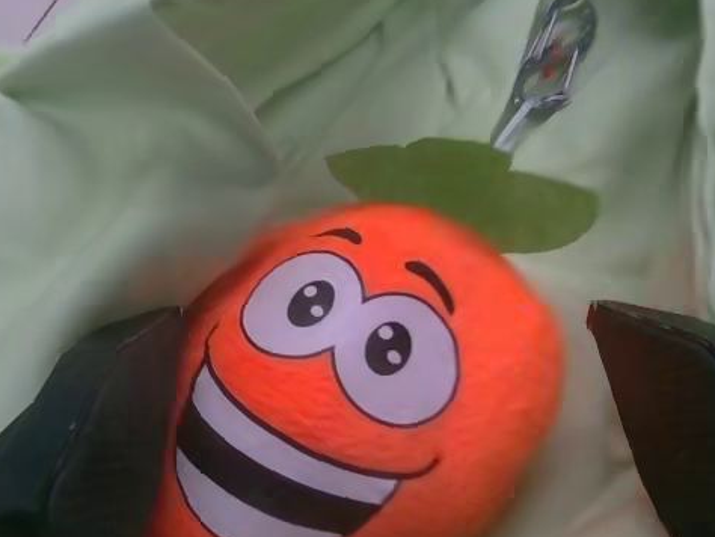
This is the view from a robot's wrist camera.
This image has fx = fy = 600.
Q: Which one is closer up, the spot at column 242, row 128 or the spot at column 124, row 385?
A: the spot at column 124, row 385
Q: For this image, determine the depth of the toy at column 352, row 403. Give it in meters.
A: 0.084 m
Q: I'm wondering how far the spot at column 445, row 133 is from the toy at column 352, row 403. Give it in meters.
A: 0.072 m
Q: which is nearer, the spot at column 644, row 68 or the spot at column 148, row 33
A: the spot at column 148, row 33
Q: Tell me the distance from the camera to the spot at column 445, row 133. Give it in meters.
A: 0.133 m
